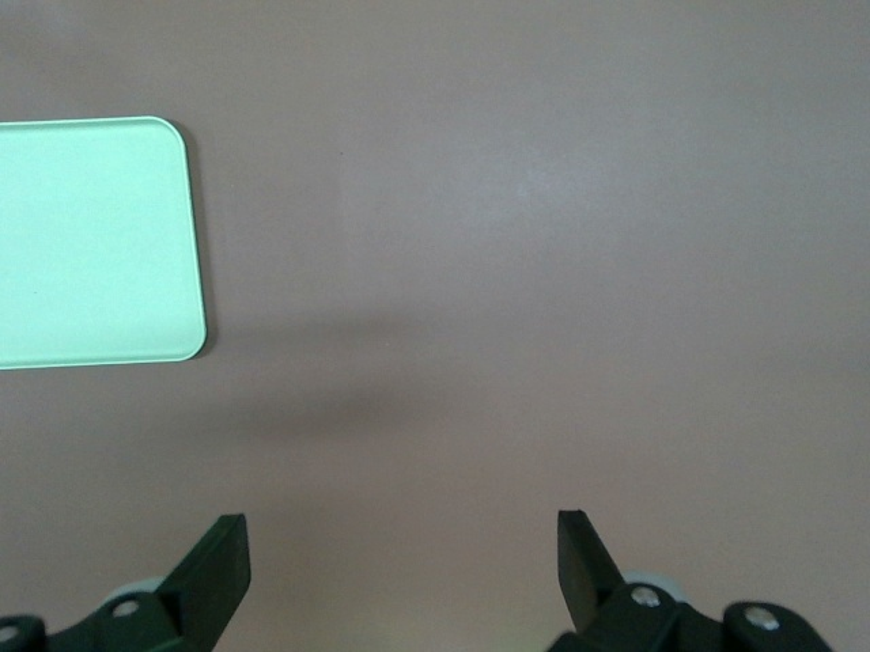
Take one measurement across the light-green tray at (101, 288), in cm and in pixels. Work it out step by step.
Actual span ≈ 26.7 cm
Edges: (92, 120), (103, 363)
Span in pixels = √((103 - 92)² + (363 - 120)²) = 243 px
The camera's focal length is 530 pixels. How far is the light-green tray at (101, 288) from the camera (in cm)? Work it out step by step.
Distance from the camera = focal length × actual span / span in pixels = 530 × 26.7 / 243 = 58.2 cm
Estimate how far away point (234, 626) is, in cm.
65.5
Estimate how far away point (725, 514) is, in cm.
63.2
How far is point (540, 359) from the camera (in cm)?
60.2
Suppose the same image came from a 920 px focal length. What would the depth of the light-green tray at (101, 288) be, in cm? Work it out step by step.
Distance from the camera = focal length × actual span / span in pixels = 920 × 26.7 / 243 = 101.1 cm
